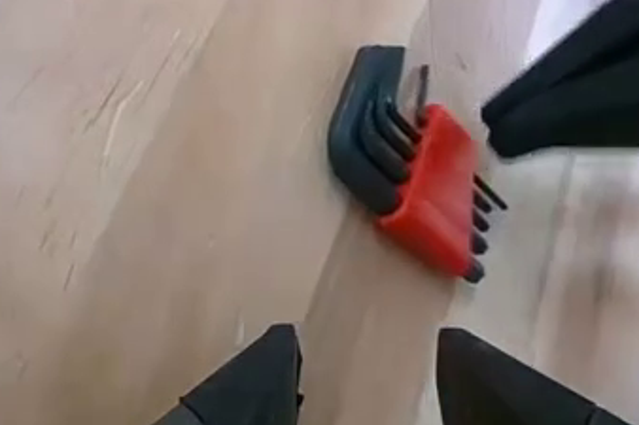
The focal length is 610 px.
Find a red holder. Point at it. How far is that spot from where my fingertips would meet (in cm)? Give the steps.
Where the fingertips would meet: pixel (366, 350), depth ≈ 11.0 cm
Red holder: pixel (414, 169), depth ≈ 14.3 cm
Ahead = object depth − fingertip depth = 14.3 − 11.0 = 3.3 cm
Right of the fingertips ≈ 1.5 cm
Down from the fingertips ≈ -3.6 cm
Straight-line distance = √(ahead² + right² + down²) = √(3.3² + 1.5² + (-3.6)²) = 5.1 cm
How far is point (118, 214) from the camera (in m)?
0.10
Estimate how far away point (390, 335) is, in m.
0.14
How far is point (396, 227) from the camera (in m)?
0.14
